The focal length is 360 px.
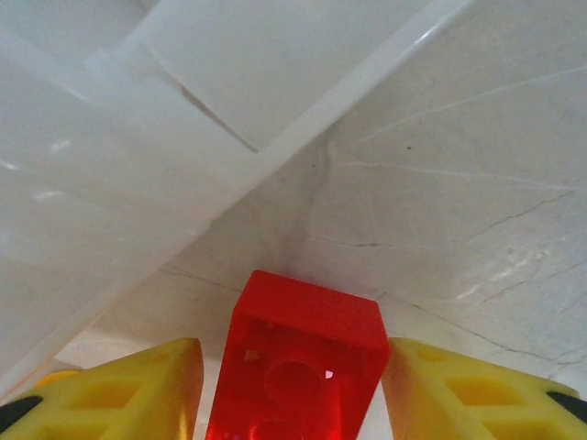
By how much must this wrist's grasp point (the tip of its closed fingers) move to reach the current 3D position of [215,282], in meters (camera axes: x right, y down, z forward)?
(-0.020, -0.019, 0.002)

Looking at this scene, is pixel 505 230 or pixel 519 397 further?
pixel 505 230

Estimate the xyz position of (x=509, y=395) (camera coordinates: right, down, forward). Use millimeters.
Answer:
(40, 32, 65)

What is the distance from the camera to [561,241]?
0.084 metres

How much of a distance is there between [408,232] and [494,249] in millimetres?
21

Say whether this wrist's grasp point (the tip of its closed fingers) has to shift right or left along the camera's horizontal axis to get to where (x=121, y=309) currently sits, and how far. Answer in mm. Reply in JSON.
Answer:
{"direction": "left", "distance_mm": 47}

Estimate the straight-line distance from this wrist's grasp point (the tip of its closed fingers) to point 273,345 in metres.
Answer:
0.023

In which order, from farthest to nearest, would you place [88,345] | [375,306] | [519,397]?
1. [88,345]
2. [375,306]
3. [519,397]

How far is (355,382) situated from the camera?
7.2 centimetres

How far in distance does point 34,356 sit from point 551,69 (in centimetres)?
15.4

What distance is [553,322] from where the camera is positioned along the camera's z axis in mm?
89

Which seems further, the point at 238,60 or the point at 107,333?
the point at 107,333

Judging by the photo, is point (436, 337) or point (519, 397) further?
point (436, 337)

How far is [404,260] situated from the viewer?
0.291 feet

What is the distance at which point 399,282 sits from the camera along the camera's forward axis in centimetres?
9.0

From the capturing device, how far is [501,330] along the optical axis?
0.091 m

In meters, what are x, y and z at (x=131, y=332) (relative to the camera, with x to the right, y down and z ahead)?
(-0.045, 0.032, 0.102)

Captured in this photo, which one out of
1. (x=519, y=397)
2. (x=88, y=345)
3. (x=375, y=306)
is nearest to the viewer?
(x=519, y=397)

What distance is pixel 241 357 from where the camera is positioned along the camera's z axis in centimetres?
7.4

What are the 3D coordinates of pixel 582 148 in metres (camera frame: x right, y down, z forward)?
(0.064, -0.016, 0.078)

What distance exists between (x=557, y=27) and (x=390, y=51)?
1.30 inches

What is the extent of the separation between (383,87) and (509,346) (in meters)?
0.073

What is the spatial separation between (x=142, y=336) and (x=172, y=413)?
0.119ft

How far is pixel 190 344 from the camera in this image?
8.4cm

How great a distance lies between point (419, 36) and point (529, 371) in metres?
0.088

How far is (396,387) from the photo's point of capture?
0.082 meters
